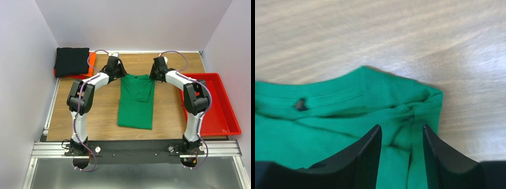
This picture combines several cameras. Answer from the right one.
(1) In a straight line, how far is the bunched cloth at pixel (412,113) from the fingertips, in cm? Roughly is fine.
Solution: around 3 centimeters
